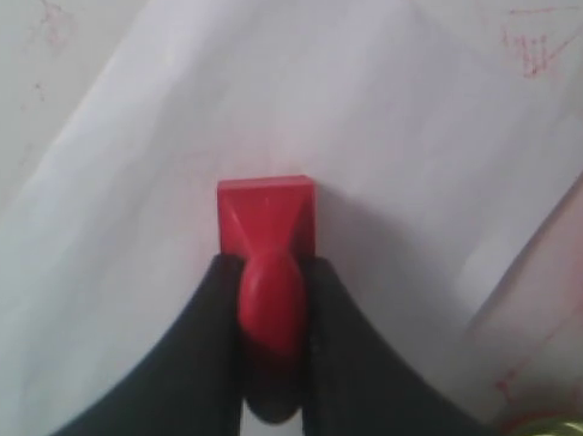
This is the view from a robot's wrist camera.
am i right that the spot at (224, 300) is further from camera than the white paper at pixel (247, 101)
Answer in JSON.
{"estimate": false}

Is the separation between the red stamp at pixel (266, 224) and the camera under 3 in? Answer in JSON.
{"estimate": false}

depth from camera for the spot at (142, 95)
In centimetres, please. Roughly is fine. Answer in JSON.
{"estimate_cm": 12}

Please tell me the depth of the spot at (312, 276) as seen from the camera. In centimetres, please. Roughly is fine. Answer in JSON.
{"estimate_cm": 11}

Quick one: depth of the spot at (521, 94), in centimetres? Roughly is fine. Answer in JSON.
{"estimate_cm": 13}

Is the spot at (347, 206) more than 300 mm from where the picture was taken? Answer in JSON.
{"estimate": false}

